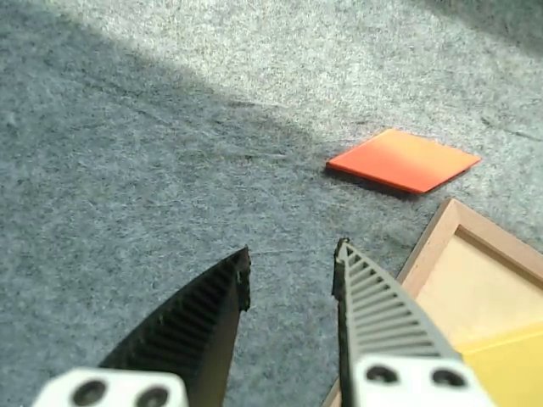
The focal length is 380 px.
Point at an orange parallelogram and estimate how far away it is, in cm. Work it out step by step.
Location: (402, 159)
Edges: (395, 187), (411, 134)
Span in pixels = √((411 − 395)² + (187 − 134)²) = 55 px
Real span ≈ 2.6 cm
Distance = focal length × real span ÷ span in pixels = 380 × 2.6 ÷ 55 = 18.0 cm
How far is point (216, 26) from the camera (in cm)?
18.8
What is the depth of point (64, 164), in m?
0.18
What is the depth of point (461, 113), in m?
0.20
